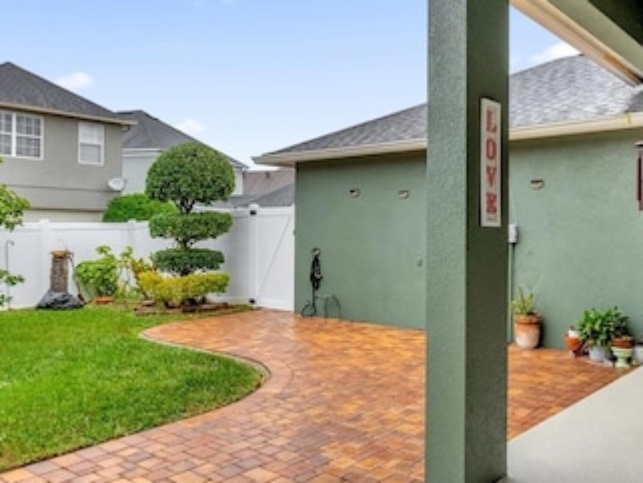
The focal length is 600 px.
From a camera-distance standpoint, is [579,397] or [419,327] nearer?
[579,397]

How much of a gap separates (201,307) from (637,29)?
8.43m

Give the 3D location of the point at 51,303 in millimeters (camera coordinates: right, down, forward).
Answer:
(-4760, 1105, 11268)

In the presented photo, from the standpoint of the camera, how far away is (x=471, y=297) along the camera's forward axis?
2.85 m

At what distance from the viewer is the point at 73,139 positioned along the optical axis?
1667 cm

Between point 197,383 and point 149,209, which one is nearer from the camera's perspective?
point 197,383

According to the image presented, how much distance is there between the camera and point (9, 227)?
8233 millimetres

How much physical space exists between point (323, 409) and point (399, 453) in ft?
3.89

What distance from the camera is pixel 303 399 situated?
5190 mm

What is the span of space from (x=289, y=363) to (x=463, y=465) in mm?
3911

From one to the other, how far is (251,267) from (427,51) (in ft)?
29.5

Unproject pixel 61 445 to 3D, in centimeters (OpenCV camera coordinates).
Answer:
(-172, 137, 424)

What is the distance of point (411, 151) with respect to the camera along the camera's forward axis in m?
8.46

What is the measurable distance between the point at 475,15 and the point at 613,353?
473cm

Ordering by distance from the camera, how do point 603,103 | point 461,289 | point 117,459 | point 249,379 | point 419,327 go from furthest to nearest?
point 419,327
point 603,103
point 249,379
point 117,459
point 461,289

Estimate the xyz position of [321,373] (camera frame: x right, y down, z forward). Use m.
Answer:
(0.03, 1.34, 6.10)

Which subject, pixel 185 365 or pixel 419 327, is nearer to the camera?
pixel 185 365

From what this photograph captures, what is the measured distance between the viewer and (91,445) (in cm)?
425

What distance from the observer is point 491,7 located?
295 cm

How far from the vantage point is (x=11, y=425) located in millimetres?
4630

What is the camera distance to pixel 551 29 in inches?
196

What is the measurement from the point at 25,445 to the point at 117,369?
2048 mm

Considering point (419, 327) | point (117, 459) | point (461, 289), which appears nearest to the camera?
point (461, 289)
